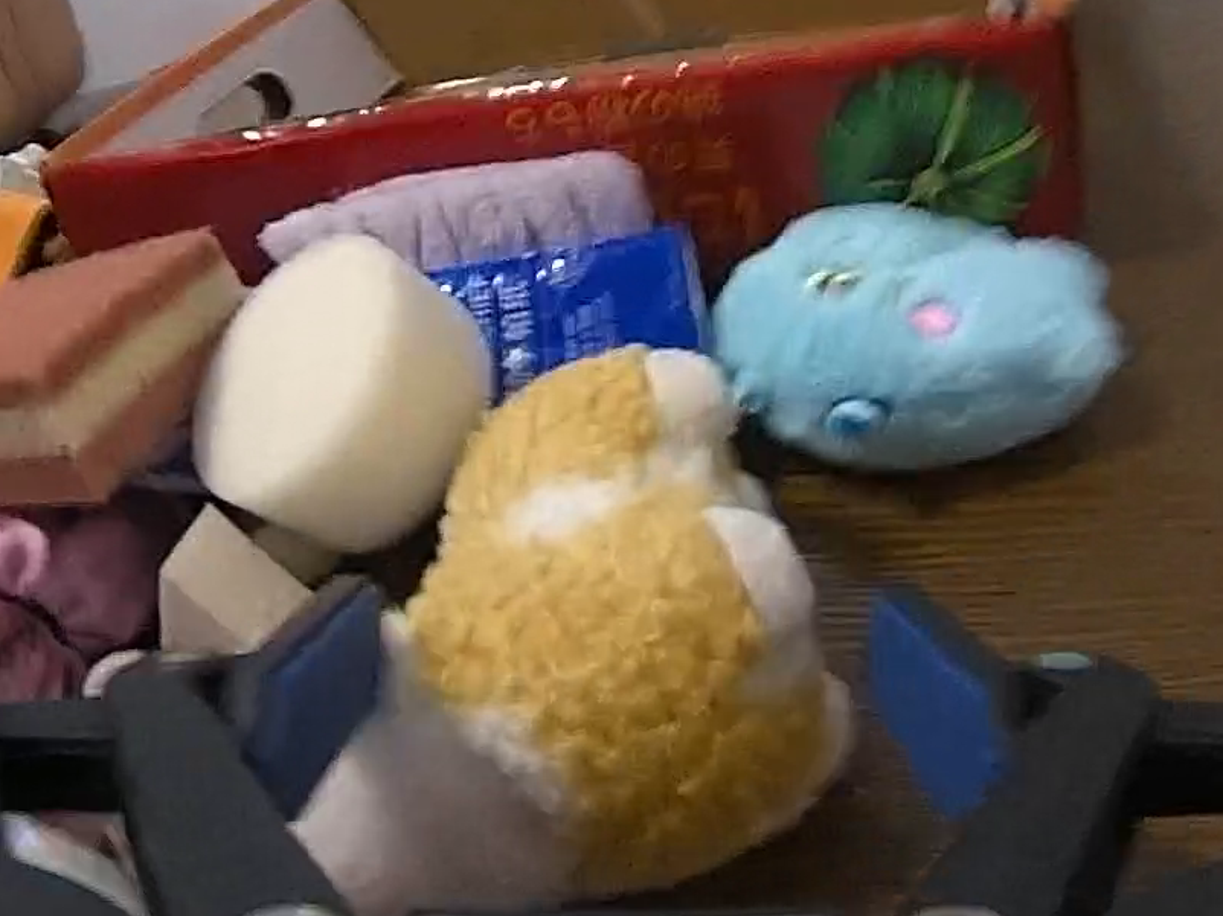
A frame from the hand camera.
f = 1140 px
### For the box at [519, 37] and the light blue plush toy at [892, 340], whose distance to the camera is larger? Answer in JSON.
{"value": "box"}

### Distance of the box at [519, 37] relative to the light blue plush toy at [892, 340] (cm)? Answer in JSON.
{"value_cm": 35.6}

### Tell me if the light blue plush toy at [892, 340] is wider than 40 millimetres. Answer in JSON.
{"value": true}

